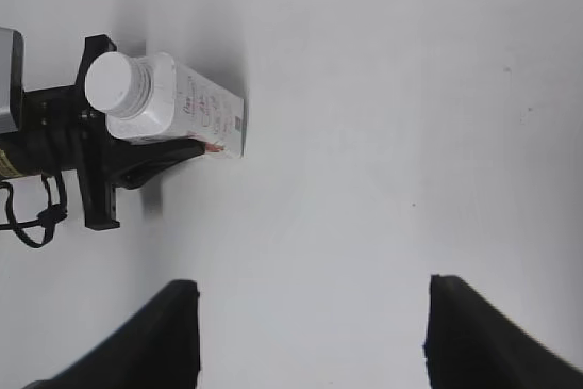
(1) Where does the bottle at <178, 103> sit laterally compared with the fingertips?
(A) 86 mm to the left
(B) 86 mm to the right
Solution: (A) 86 mm to the left
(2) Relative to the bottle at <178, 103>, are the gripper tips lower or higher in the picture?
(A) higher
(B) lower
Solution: (B) lower
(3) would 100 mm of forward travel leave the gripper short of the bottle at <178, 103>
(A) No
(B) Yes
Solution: (B) Yes
